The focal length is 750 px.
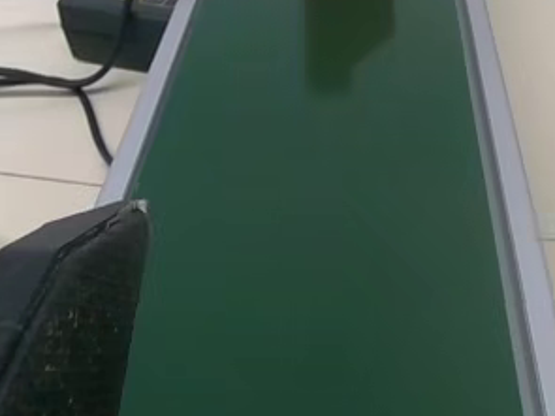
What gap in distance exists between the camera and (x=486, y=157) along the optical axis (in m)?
0.174

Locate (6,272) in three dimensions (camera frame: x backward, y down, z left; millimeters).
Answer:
(-75, 6, 26)

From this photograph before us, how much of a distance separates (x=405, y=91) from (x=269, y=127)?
38 millimetres

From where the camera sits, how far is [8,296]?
2.81 inches

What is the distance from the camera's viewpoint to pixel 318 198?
0.169 metres

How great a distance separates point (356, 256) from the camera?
155 mm

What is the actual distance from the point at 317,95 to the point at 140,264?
0.107 meters

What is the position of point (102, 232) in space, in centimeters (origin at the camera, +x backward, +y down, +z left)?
(-8.8, 0.3, 2.0)

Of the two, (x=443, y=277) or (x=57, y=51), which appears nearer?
(x=443, y=277)

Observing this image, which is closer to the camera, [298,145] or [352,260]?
[352,260]

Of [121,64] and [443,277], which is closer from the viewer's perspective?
[443,277]

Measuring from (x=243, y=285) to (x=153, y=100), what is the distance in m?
0.071

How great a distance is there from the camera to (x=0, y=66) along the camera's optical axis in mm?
343

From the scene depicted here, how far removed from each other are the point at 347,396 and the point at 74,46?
26.8cm

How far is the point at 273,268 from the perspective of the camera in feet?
0.507

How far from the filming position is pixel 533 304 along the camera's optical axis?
0.464 ft

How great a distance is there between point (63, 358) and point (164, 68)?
150mm

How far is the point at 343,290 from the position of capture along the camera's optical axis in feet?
0.487

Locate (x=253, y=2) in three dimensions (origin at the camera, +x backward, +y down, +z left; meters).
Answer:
(-0.236, -0.066, 0.008)

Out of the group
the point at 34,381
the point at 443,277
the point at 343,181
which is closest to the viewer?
the point at 34,381

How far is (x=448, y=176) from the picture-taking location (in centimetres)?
17.0

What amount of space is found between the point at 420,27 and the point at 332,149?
63 millimetres

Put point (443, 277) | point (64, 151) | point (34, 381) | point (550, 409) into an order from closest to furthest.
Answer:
1. point (34, 381)
2. point (550, 409)
3. point (443, 277)
4. point (64, 151)
